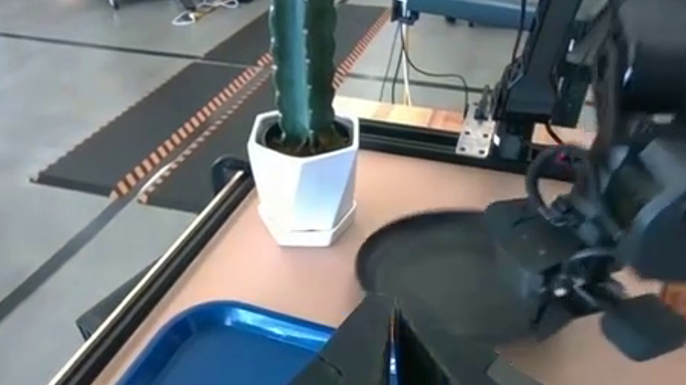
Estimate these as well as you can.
Estimate how far point (590, 297) lies from point (259, 128) in the physical scene.
[A] 0.42 m
[B] 0.66 m
[A] 0.42 m
Quick one: depth of point (448, 130)?
[A] 1.83 m
[B] 0.46 m
[C] 0.92 m
[C] 0.92 m
Find the distance between point (221, 19) and point (653, 37).
[A] 9.09 m
[B] 4.33 m
[B] 4.33 m
Estimate, in the real 3D scene, the distance from point (14, 382) to point (448, 130).
[A] 1.53 m
[B] 2.25 m
[A] 1.53 m
Compare the depth of point (14, 382) and point (259, 128); which is closer to the camera?
[A] point (14, 382)
[B] point (259, 128)
[B] point (259, 128)
Is point (221, 19) further back in the scene than point (653, 37)?
[A] Yes
[B] No
[A] Yes
